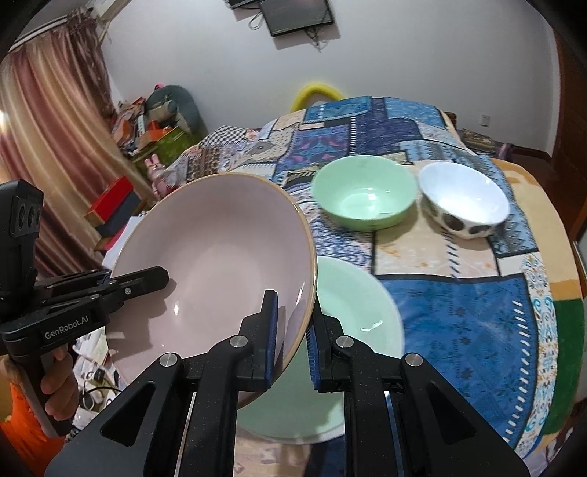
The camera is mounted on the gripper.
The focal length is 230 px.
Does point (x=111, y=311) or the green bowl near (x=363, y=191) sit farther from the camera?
green bowl near (x=363, y=191)

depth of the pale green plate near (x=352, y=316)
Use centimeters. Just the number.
20.7

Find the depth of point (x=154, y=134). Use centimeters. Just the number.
125.3

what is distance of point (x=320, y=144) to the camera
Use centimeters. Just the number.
66.0

